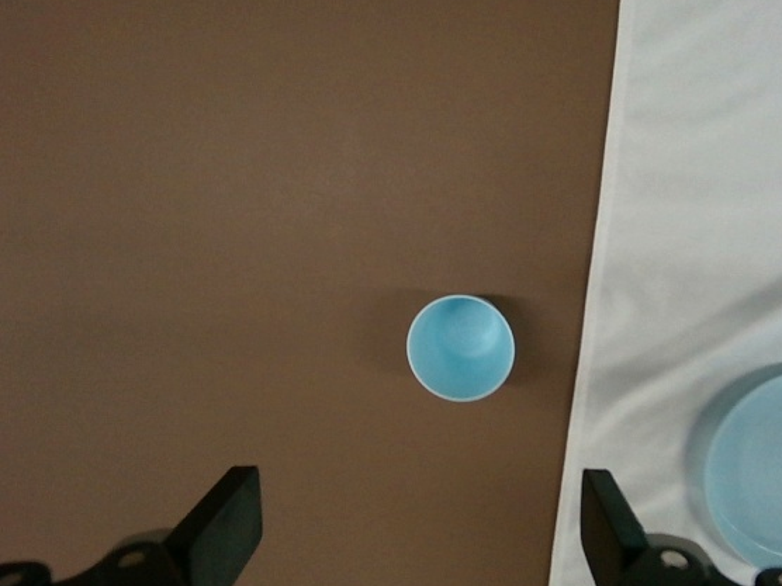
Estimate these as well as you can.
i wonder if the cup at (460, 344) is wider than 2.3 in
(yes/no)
Yes.
